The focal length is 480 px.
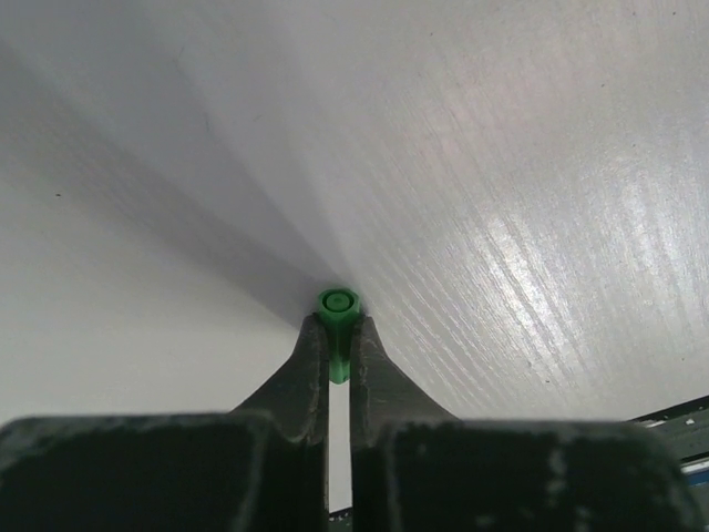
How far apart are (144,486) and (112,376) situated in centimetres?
15.1

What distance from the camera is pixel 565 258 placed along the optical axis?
5.36 inches

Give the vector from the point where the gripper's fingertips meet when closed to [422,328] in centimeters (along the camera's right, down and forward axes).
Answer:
(2.5, 0.2, 0.3)

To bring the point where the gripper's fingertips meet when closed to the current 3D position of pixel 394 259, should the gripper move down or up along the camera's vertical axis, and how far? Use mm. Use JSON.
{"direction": "up", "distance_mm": 20}

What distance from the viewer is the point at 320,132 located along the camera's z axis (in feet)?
0.356

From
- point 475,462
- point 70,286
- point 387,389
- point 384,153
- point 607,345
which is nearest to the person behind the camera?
point 475,462

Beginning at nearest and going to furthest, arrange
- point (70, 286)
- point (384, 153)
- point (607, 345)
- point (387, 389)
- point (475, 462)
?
point (475, 462) < point (387, 389) < point (384, 153) < point (70, 286) < point (607, 345)

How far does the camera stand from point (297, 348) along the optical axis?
11.3 cm

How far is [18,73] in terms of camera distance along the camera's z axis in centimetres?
9.7

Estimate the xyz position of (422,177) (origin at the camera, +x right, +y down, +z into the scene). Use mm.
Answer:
(17, -22, 117)

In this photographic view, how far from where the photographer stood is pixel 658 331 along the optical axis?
0.159 metres

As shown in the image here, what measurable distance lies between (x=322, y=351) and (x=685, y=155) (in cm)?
10.0

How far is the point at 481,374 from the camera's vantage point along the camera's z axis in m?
0.170

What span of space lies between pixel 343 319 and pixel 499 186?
0.055 meters

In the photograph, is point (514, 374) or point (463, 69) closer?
point (463, 69)

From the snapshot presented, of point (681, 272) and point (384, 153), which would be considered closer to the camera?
point (384, 153)

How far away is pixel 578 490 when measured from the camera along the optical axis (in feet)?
0.103

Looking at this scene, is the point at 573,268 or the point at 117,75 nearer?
the point at 117,75

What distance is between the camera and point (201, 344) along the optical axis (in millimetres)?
154

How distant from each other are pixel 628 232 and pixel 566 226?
0.73 inches

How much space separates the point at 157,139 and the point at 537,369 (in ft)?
0.469

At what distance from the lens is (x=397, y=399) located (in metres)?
0.083

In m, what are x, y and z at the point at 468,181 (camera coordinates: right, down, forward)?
(0.028, -0.021, 0.119)

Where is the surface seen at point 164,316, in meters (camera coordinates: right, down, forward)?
(-0.058, 0.015, 0.144)

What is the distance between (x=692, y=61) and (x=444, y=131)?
0.054 m

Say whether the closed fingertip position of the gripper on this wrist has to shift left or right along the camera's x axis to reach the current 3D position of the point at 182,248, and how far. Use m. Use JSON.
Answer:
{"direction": "left", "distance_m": 0.043}

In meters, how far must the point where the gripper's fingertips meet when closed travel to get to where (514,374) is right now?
0.068
